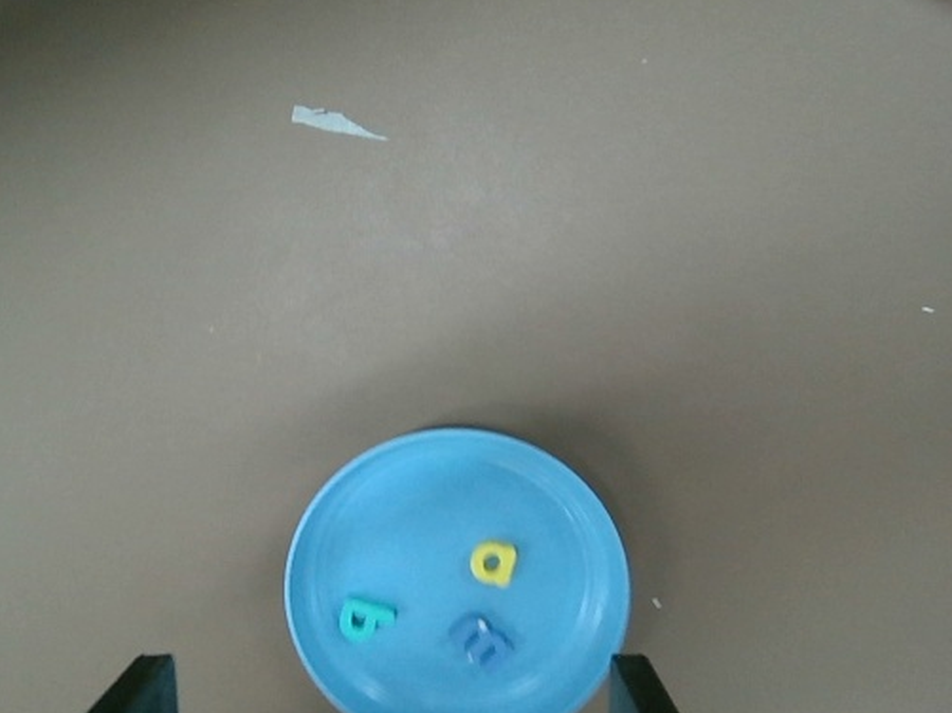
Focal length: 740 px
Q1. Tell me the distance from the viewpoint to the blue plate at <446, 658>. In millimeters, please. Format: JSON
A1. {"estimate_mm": 446}

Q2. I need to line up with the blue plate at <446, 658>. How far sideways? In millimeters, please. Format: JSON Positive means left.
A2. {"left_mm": -13}

